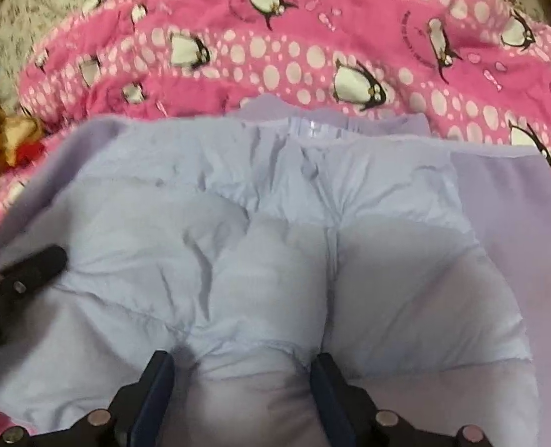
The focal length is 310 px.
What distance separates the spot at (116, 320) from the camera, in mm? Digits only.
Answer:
115
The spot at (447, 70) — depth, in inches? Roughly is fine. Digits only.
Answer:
9
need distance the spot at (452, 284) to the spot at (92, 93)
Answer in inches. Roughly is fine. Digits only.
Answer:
17
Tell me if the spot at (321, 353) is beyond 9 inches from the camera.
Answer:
No
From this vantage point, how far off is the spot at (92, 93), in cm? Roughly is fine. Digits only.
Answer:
34
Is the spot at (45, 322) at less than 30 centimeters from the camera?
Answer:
Yes
